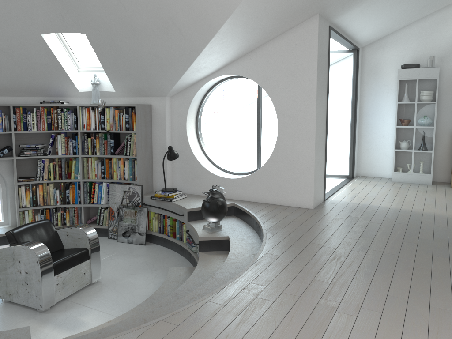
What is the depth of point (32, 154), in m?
5.962
